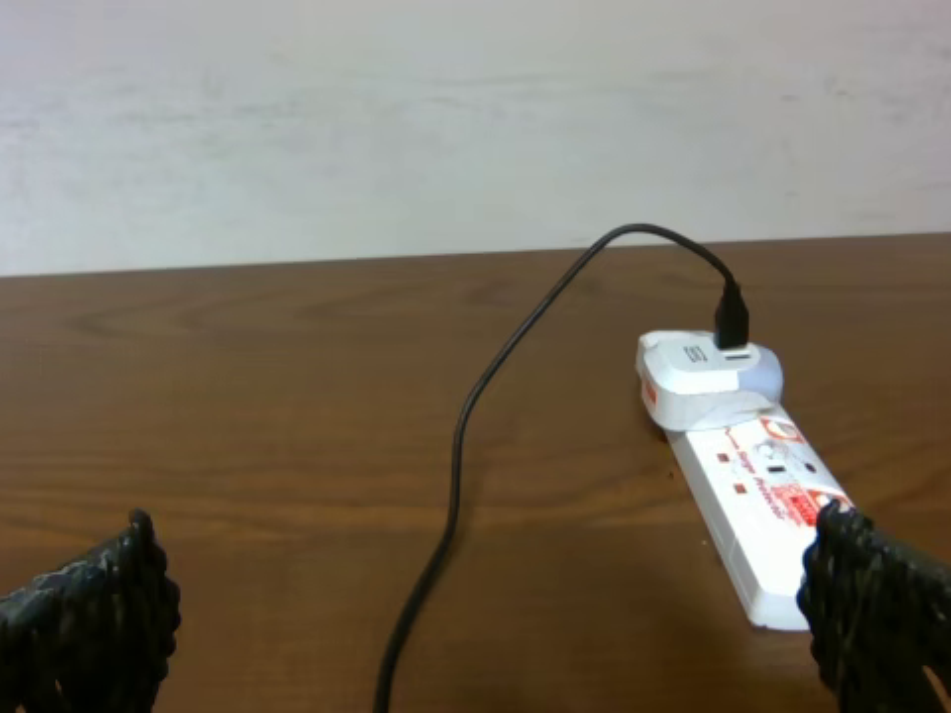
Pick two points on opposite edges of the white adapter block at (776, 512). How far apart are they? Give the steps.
True size ≈ 6.4 cm
Edge pixels: (713, 541), (838, 485)
Size in the image = √((838 − 713)² + (541 − 485)²) = 137 px
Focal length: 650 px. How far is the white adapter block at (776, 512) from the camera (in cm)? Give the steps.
Distance from the camera = focal length × true size ÷ size in the image = 650 × 6.4 ÷ 137 = 30.4 cm
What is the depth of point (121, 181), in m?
0.569
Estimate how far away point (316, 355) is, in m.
0.469
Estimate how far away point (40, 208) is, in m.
0.580
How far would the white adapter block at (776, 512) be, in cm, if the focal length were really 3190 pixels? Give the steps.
Distance from the camera = focal length × true size ÷ size in the image = 3190 × 6.4 ÷ 137 = 149.0 cm
